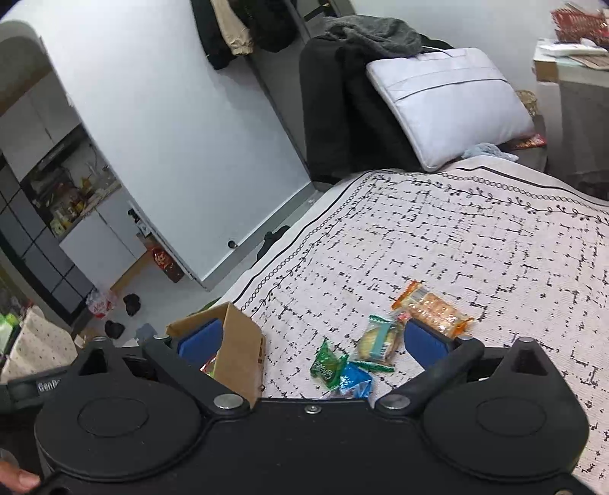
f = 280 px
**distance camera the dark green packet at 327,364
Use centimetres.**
32.1cm.

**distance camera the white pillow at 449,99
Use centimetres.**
49.8cm.

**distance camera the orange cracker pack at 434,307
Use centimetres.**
31.0cm.

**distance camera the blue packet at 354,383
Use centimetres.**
29.2cm.

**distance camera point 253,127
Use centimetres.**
145.3cm.

